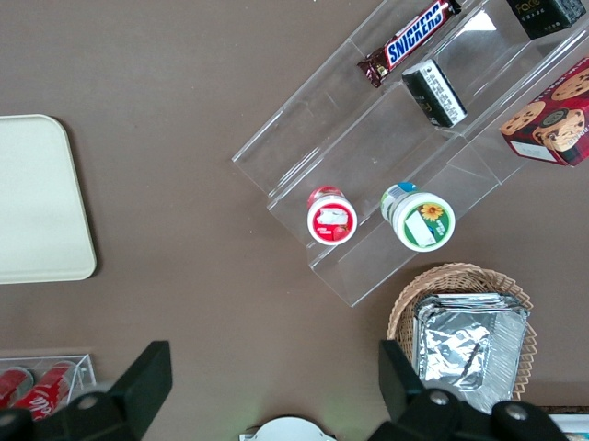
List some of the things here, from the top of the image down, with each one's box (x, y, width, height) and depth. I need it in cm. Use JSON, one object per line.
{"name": "chocolate bar", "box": [357, 0, 104, 87], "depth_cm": 45.9}
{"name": "clear plastic bin", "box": [234, 0, 355, 306], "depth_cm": 52.7}
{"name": "red cookie box", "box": [500, 57, 89, 109], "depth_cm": 30.5}
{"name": "chocolate bar", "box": [402, 60, 65, 68], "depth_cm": 37.4}
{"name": "white plastic tray", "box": [0, 115, 96, 169], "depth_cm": 57.2}
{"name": "green sunflower label container", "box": [380, 182, 76, 70], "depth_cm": 32.5}
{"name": "red and white container", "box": [307, 186, 50, 59], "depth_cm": 38.8}
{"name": "wicker basket", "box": [387, 264, 150, 137], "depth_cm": 57.5}
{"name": "foil wrapped package", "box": [412, 293, 117, 120], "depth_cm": 56.9}
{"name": "clear plastic bin", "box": [0, 354, 97, 54], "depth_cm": 63.4}
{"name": "red soda can", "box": [13, 361, 63, 60], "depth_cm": 55.0}

